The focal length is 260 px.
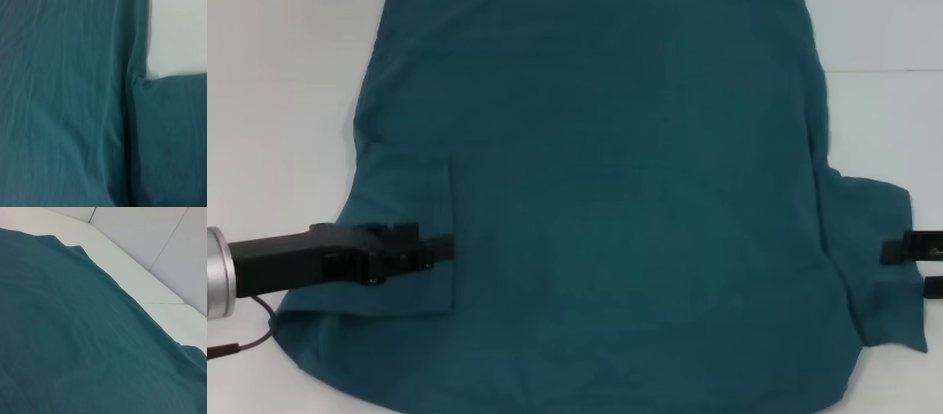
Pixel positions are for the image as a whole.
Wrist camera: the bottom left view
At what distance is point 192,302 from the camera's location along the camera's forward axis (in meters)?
0.881

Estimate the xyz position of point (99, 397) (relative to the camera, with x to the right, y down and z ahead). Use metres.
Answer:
(-0.005, 0.109, 0.329)

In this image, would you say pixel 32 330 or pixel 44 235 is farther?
pixel 44 235

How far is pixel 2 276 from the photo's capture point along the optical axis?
17.83 inches

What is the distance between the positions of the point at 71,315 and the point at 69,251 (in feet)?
0.947

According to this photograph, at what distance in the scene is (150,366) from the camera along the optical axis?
443mm

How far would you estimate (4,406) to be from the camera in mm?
256

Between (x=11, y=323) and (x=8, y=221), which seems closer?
(x=11, y=323)

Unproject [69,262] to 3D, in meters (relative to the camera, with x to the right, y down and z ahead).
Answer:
(-0.084, -0.118, 0.649)

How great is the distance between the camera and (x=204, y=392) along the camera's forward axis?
44.8 centimetres

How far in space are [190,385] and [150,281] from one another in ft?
1.590

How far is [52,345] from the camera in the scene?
0.366 meters

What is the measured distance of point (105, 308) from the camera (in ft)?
1.774

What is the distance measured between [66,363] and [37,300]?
0.142m

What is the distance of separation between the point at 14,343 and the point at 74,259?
391 millimetres

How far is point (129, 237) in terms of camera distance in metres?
1.027

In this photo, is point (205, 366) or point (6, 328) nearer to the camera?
point (6, 328)
